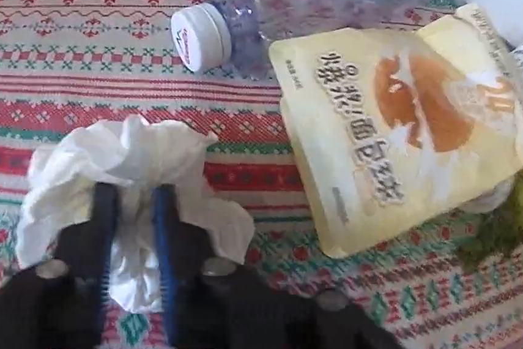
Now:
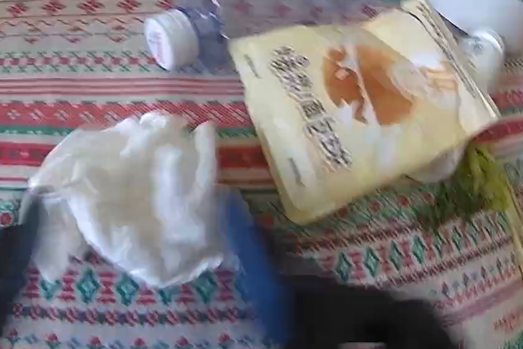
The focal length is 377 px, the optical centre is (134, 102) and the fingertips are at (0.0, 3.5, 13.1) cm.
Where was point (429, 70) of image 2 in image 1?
[487, 89]
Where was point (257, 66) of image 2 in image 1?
[300, 74]
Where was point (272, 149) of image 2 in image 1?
[313, 174]
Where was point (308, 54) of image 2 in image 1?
[358, 63]
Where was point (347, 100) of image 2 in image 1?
[401, 120]
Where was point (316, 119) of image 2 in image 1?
[366, 141]
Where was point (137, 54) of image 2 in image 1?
[161, 52]
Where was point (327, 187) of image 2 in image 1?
[374, 222]
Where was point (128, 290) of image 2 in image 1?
[134, 327]
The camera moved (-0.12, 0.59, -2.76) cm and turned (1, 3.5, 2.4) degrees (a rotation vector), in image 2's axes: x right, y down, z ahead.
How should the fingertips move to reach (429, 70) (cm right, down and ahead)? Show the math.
Same point in image 1: (487, 89)
Lens distortion: too large to triangulate
Estimated depth: about 15.5 cm
Right of the camera: about 15.8 cm
Down from the camera: about -1.7 cm
Offset = (right, down, depth) - fingertips = (15.8, -1.7, 15.5) - (0.0, 3.5, 13.1) = (15.8, -5.2, 2.4) cm
Between the fingers? no
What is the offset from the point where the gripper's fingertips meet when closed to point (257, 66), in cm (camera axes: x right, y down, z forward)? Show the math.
Same point in image 1: (300, 74)
Lens distortion: too large to triangulate
Estimated depth: about 17.4 cm
Right of the camera: about 6.0 cm
Down from the camera: about -1.7 cm
Offset = (right, down, depth) - fingertips = (6.0, -1.7, 17.4) - (0.0, 3.5, 13.1) = (6.0, -5.2, 4.3) cm
Between the fingers? no
